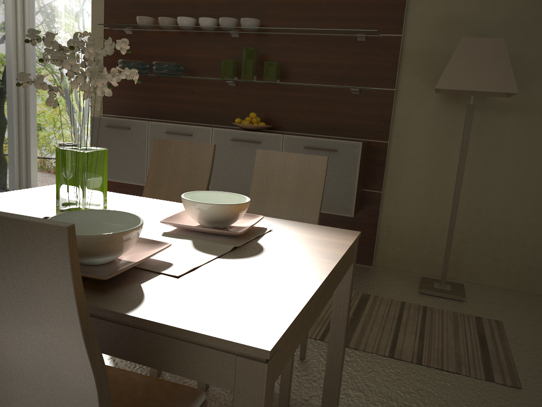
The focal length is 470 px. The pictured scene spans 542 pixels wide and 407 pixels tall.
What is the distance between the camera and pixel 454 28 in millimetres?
3487

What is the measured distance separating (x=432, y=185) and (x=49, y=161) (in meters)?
3.97

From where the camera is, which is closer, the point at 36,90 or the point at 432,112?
the point at 432,112

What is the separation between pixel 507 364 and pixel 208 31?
10.8ft

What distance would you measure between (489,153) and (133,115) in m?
3.15

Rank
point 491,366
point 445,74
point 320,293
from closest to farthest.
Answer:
1. point 320,293
2. point 491,366
3. point 445,74

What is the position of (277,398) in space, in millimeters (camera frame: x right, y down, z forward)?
(26, 836, 2011)

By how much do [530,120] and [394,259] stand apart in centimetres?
146

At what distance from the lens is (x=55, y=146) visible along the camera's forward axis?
5065mm

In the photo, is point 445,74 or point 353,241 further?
point 445,74

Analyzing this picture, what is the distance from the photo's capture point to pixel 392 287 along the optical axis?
3.49 m

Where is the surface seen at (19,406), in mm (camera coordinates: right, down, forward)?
(-459, 371, 858)

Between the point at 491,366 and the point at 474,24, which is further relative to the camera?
the point at 474,24

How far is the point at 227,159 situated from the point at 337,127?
0.94 m

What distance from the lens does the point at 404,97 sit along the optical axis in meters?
3.68

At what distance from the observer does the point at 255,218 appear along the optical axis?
5.56 ft

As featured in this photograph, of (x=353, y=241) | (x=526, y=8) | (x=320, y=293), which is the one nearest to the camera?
(x=320, y=293)

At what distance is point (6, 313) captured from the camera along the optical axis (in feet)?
2.51

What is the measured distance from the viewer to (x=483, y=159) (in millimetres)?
3554

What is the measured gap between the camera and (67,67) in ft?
4.37

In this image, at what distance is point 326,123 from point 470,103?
3.68 ft

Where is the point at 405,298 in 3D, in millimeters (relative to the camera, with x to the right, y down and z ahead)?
(942, 663, 3294)

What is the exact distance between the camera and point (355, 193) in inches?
139
